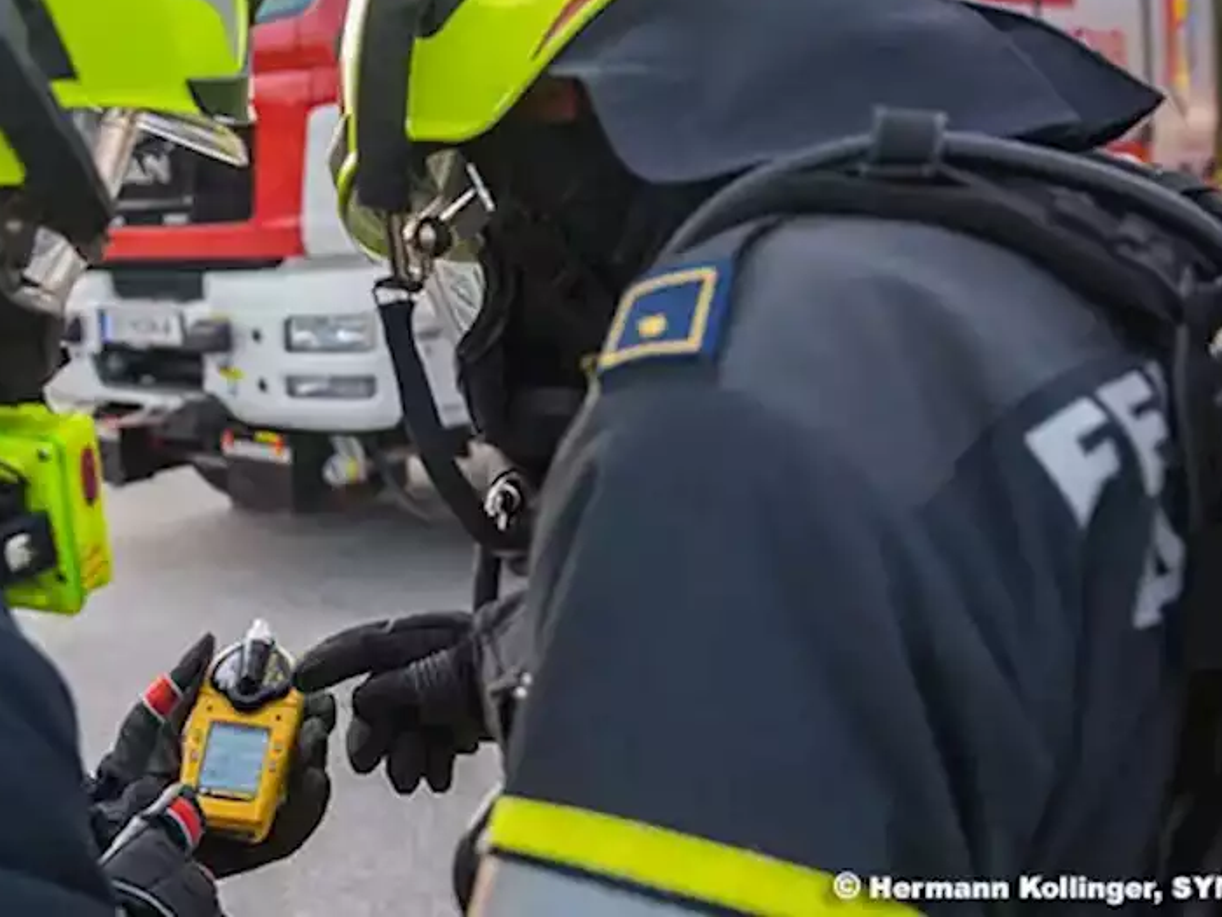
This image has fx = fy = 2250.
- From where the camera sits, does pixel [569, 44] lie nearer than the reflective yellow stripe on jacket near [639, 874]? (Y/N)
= N
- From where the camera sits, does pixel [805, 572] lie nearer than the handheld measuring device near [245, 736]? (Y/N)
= Y
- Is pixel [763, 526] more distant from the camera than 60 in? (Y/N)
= N
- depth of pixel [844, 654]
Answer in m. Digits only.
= 0.834
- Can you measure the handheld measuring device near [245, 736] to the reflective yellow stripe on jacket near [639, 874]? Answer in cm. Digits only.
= 52.3
